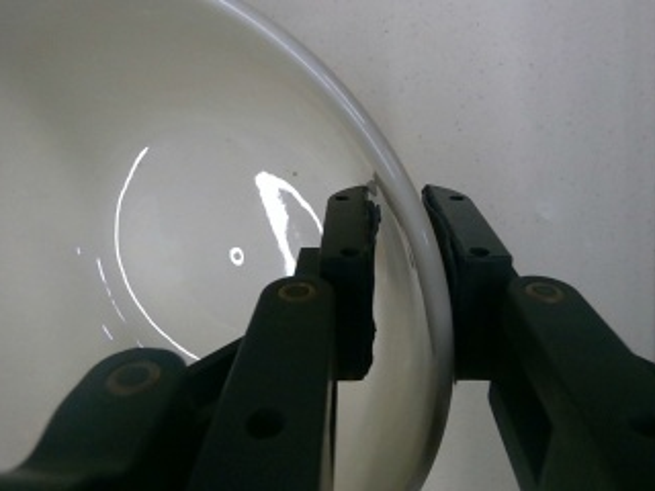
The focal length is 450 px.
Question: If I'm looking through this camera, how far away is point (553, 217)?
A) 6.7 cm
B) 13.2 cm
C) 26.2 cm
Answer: B)

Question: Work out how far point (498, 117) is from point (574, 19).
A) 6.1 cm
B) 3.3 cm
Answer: B)

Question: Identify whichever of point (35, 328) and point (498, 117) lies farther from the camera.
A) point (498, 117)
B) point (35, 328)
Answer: B)

